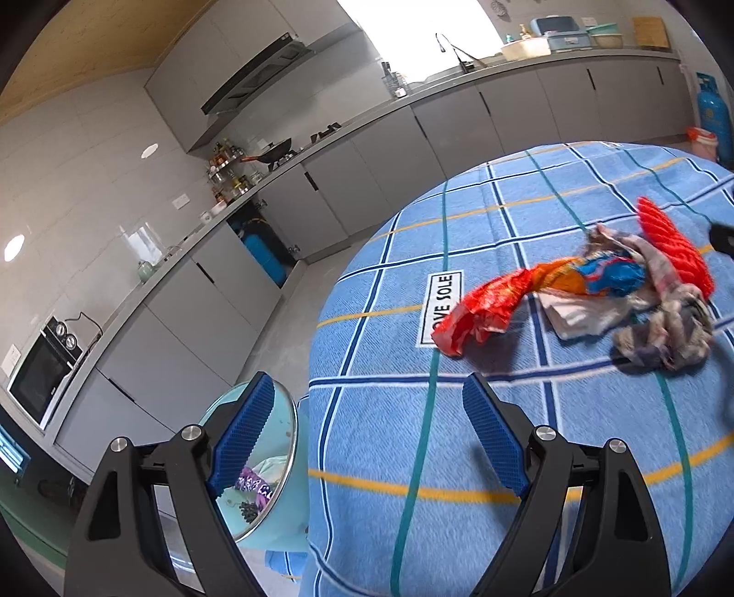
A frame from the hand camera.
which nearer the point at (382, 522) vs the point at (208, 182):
point at (382, 522)
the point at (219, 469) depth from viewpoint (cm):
6.2
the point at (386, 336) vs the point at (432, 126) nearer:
point at (386, 336)
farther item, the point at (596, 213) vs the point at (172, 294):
point at (172, 294)
